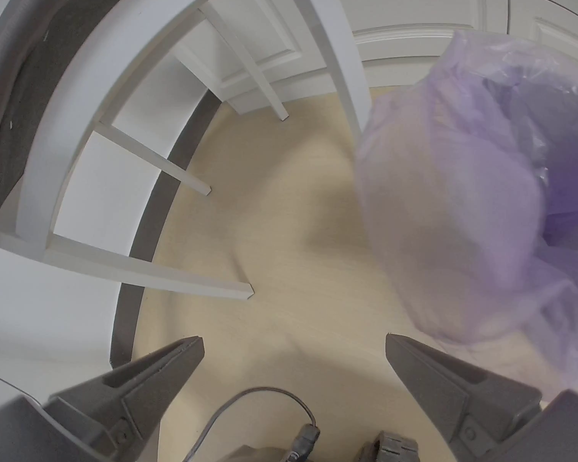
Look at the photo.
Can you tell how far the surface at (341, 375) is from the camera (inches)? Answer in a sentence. The z-distance from the camera to the surface at (341, 375) is 10.5 inches.
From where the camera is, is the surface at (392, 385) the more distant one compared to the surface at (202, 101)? nope
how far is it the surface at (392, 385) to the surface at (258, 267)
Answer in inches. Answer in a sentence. Between the surface at (392, 385) and the surface at (258, 267), the distance is 12.9 inches.
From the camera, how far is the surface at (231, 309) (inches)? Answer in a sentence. Looking through the camera, the surface at (231, 309) is about 16.3 inches away.
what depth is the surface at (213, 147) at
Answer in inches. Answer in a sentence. The distance from the camera to the surface at (213, 147) is 27.4 inches.
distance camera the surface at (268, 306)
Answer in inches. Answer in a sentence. The range from the camera to the surface at (268, 306) is 14.6 inches.
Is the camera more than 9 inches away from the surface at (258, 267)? yep
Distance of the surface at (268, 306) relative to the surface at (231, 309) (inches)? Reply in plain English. Straight-line distance, the surface at (231, 309) to the surface at (268, 306): 4.0 inches.
